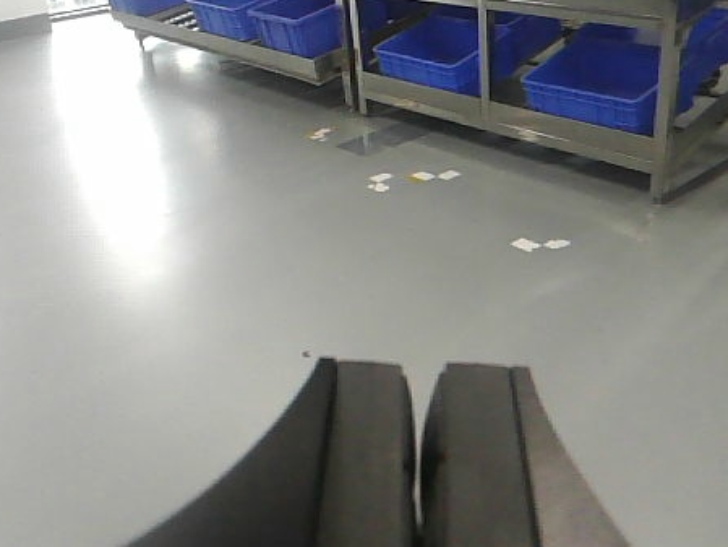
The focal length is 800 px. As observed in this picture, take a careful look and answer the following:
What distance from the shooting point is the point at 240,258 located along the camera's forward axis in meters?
2.109

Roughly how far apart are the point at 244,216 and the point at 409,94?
31.93 inches

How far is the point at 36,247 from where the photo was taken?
227.9 centimetres

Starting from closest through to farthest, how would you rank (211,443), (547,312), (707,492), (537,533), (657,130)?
(537,533)
(707,492)
(211,443)
(547,312)
(657,130)

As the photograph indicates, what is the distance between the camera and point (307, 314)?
72.44 inches

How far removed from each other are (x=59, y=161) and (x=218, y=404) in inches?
64.87

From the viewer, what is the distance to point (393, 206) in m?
2.301

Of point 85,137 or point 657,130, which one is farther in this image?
point 85,137

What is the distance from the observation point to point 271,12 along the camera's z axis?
315.2 cm

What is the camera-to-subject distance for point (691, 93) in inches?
88.18

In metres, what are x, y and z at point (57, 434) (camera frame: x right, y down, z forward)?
(-0.573, 0.300, 1.550)

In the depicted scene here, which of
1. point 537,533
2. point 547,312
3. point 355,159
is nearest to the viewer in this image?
point 537,533

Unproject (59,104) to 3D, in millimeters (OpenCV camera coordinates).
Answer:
(-1293, -719, 3454)

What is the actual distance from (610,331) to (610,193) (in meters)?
0.706

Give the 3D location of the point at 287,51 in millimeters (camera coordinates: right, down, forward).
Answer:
(-295, -858, 3081)

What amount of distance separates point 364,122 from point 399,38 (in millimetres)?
333

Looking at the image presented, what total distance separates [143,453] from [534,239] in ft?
3.587

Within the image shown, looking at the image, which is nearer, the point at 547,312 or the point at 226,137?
the point at 547,312

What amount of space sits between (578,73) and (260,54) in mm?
1349

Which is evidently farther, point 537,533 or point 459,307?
point 459,307

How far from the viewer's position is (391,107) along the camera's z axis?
307.4 centimetres

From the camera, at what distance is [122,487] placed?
1406 millimetres

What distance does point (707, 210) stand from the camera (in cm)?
210.2
